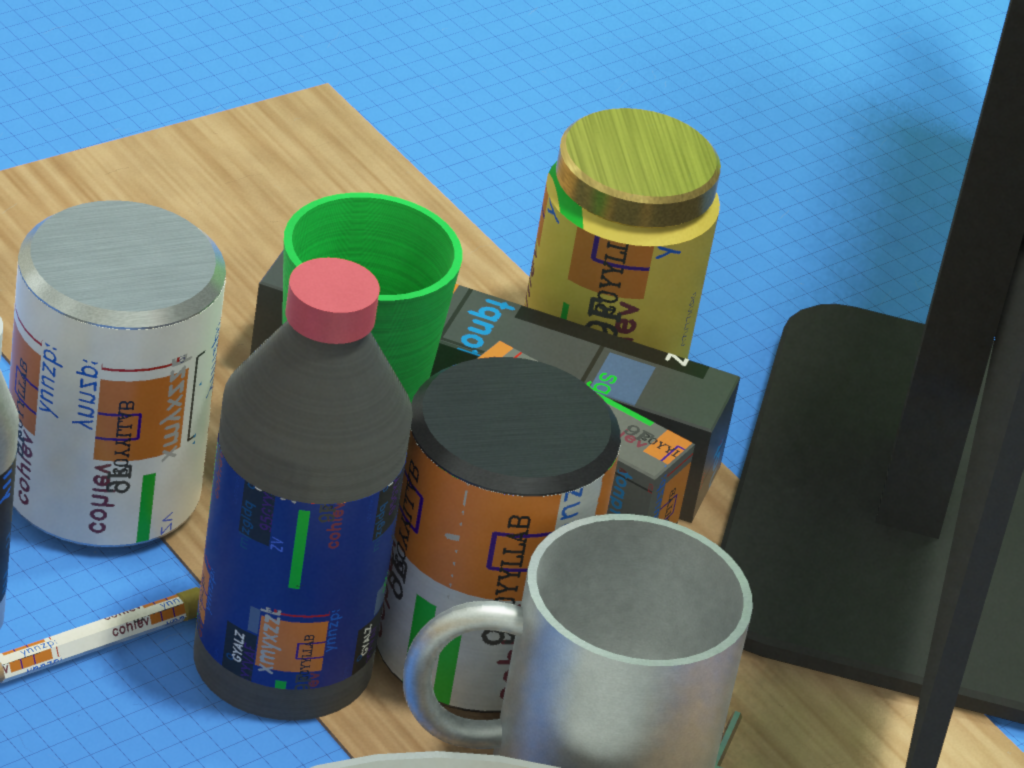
The range from the camera to the mug at [590, 688] is 1.23m.
The can at [114, 371] lies at a distance from the mug at [590, 688] of about 0.21m.
The depth at point [1000, 291] is 1.35m.
